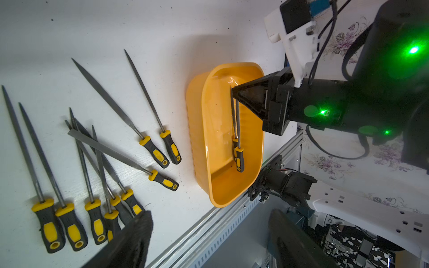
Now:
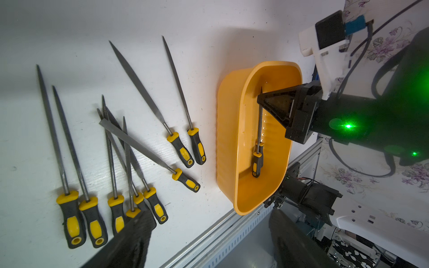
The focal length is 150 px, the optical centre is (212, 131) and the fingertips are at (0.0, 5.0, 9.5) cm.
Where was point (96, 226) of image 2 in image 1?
[74, 230]
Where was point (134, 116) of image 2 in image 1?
[104, 125]
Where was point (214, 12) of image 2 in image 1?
[174, 23]
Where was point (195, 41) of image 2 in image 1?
[158, 51]
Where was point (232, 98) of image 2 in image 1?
[196, 99]
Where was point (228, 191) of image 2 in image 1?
[205, 187]
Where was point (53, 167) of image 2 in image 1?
[26, 178]
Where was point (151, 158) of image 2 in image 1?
[125, 162]
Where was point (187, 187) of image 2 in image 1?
[165, 186]
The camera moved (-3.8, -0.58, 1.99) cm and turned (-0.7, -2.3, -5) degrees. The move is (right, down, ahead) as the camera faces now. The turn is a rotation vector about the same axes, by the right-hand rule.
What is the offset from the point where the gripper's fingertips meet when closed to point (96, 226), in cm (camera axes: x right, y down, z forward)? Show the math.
Match in image 1: (74, 230)
Lens distortion: small
Without the rotation = (74, 230) rotated by (0.7, 2.3, 5) degrees = (78, 212)
Shift in x = 78 - 96 = -18 px
Pixels from centre = 78 - 212 = -134 px
Depth = (focal length * move right - pixels from centre * move ahead) / shift = (150 * (-3.8) - (-134) * 1.99) / (-18) = (-570 - (-266.66)) / (-18) = -303.34 / (-18) = 16.9 cm
Right of the camera: about -13.1 cm
Down from the camera: about 10.1 cm
From the fingertips = (right, down, depth) - fingertips = (-13.1, 10.1, 16.9) - (0.0, 5.0, 9.5) = (-13.1, 5.1, 7.4) cm
Between the fingers? no
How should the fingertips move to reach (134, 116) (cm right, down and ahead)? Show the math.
Match in image 1: (104, 125)
Lens distortion: small
Without the rotation = (104, 125) rotated by (0.7, 2.3, 5) degrees = (114, 114)
Shift in x = 114 - 134 = -20 px
Pixels from centre = 114 - 212 = -98 px
Depth = (focal length * move right - pixels from centre * move ahead) / shift = (150 * (-3.8) - (-98) * 1.99) / (-20) = (-570 - (-195.02)) / (-20) = -374.98 / (-20) = 18.7 cm
Right of the camera = (x - centre x) * depth / focal length = (134 - 212) * 18.7 / 150 = -9.7 cm
Down from the camera = (y - centre y) * depth / focal length = (116 - 131) * 18.7 / 150 = -1.9 cm
From the fingertips = (right, down, depth) - fingertips = (-9.7, -1.9, 18.7) - (0.0, 5.0, 9.5) = (-9.7, -6.9, 9.2) cm
Between the fingers? no
